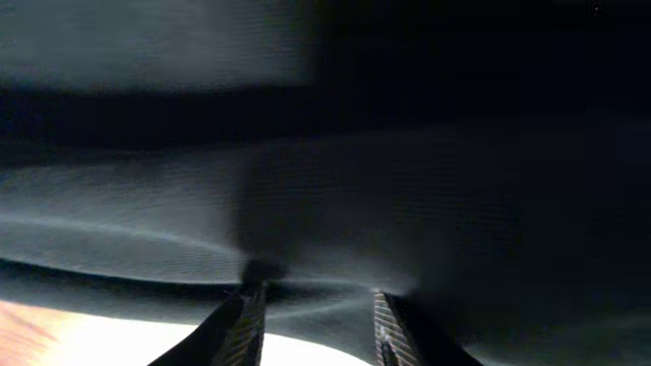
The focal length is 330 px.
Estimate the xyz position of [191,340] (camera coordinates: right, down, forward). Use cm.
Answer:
(-2.5, 3.1, 6.3)

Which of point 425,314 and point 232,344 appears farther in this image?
point 425,314

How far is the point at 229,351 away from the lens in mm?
61

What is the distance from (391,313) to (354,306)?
1.21 inches

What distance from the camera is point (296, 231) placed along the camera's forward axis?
0.282ft

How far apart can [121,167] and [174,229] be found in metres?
0.02

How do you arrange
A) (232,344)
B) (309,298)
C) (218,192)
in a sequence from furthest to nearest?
1. (309,298)
2. (218,192)
3. (232,344)

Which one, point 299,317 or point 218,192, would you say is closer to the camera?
point 218,192

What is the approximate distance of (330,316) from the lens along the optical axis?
0.11 meters

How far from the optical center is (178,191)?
3.37 inches

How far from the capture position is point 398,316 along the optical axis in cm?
7.3

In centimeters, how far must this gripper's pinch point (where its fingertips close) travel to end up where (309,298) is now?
1.1

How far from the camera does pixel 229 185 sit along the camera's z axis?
8.3 cm

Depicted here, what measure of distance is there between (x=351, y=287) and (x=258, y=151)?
0.05m

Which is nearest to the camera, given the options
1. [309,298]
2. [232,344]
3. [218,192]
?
[232,344]

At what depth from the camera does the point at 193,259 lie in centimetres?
10.2

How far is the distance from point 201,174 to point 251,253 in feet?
0.09

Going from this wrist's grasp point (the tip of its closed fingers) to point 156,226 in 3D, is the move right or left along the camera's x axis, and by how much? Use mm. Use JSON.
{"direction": "left", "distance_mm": 47}

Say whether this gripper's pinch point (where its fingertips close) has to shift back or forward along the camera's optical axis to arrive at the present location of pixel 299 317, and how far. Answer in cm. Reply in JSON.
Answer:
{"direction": "forward", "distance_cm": 1.9}

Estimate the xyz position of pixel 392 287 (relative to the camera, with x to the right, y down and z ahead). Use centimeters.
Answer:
(1.9, 2.9, 9.0)

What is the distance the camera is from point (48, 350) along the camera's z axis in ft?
0.70

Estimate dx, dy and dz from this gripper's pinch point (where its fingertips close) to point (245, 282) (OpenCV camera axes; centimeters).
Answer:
(-2.4, -0.3, 1.0)

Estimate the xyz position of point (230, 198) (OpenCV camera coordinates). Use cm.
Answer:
(-2.3, 0.4, 8.4)

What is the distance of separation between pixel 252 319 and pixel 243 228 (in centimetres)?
2.3

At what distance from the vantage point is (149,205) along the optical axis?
0.09m

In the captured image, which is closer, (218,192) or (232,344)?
(232,344)
